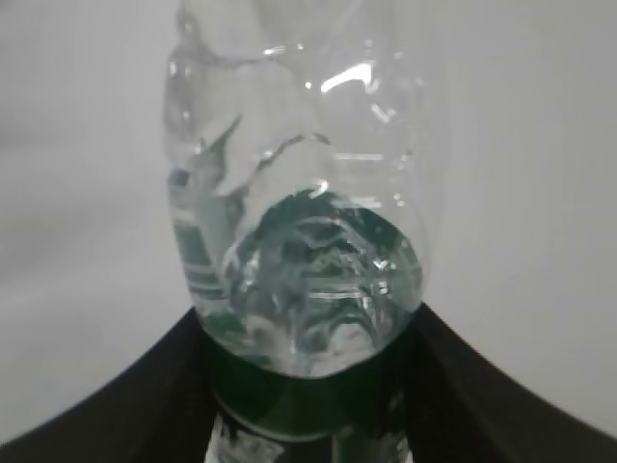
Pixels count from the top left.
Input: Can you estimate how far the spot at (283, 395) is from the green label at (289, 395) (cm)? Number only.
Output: 0.1
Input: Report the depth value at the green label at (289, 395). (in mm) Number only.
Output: 86
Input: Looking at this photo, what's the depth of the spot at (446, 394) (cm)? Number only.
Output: 8.0
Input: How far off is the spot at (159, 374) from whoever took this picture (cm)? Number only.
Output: 8.3
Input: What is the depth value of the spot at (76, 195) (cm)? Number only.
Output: 25.9
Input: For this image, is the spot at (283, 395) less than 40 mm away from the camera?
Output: No.
